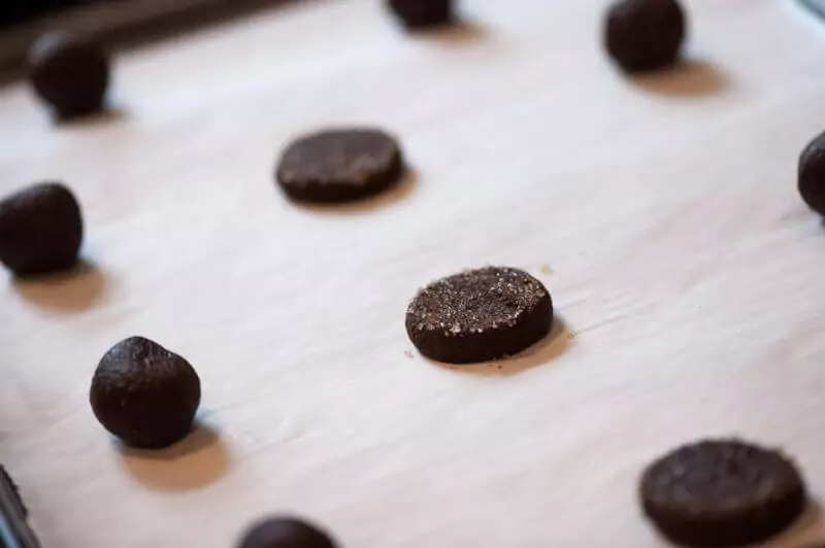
Report the point-to-point distance between the chocolate cookie dough ball at (x=144, y=394) and pixel (x=208, y=227). Answer in centimeters. Answer in JSON.

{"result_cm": 11.8}

I need the actual distance from pixel (x=299, y=246) to the flattened cookie dough disc at (x=480, y=315), not the on-screen one. Answer in centimeters. Answer in JSON.

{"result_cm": 8.6}

Let me check the distance from pixel (x=582, y=174) to pixel (x=801, y=384). Answer in centimeters. Answer in JSON.

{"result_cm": 13.5}

